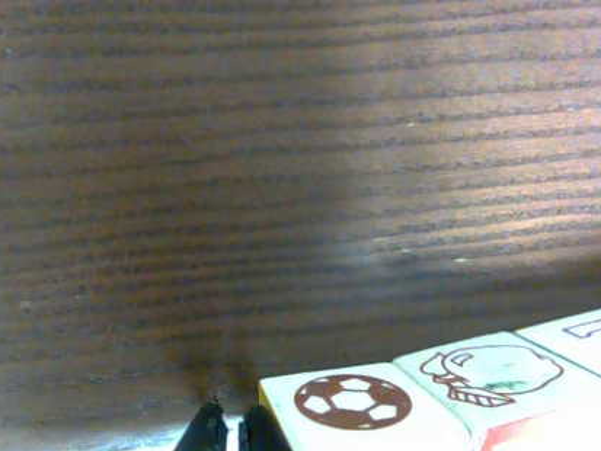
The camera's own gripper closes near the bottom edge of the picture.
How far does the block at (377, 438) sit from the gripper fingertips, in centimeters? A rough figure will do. 3
